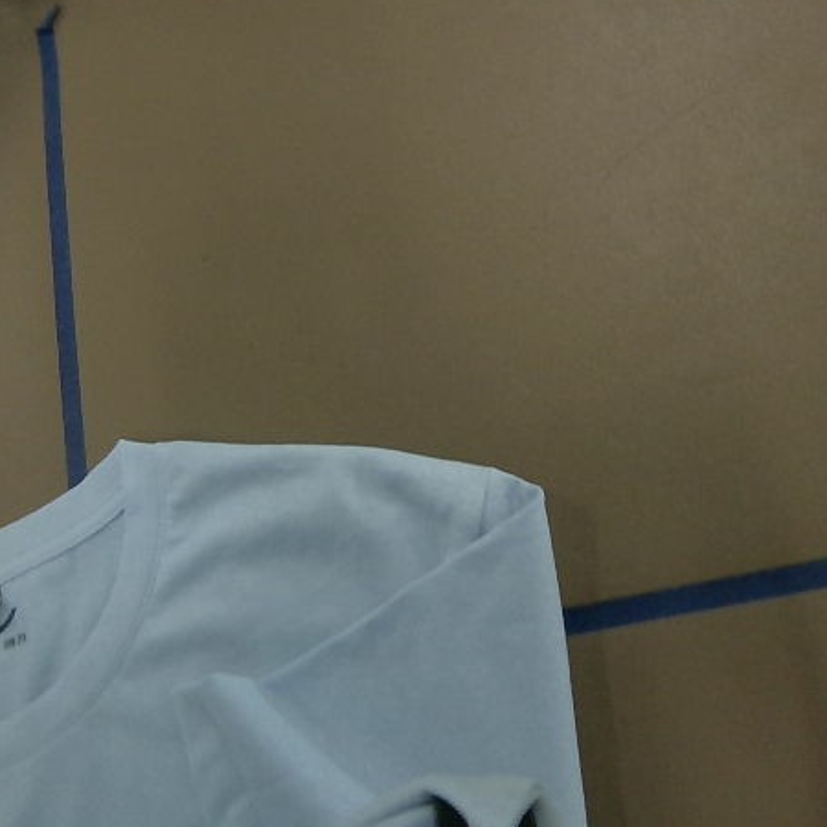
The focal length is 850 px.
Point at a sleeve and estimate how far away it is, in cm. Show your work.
Pixel: (427, 715)
Edge pixels: (182, 687), (564, 644)
Apparent size = sqrt((564 - 182)**2 + (687 - 644)**2) = 384 px
Actual size ~ 15.4 cm
Depth = focal length * actual size / apparent size = 850 * 15.4 / 384 = 34.1 cm
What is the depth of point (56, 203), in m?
0.424
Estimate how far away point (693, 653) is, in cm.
30.0
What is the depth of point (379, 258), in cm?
37.0
